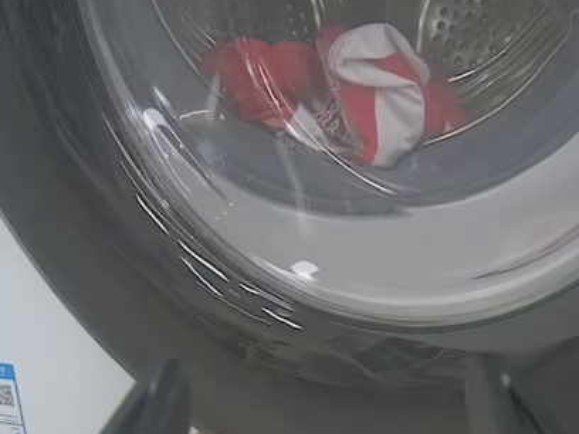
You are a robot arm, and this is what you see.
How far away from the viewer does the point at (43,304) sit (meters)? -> 0.507 meters from the camera.
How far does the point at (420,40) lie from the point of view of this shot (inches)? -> 19.0 inches from the camera.
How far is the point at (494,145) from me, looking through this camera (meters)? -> Roughly 0.464 meters.
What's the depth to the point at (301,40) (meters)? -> Roughly 0.495 meters.
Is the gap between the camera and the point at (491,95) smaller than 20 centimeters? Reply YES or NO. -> NO.
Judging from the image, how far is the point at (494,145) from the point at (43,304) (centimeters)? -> The distance is about 33.7 centimeters.
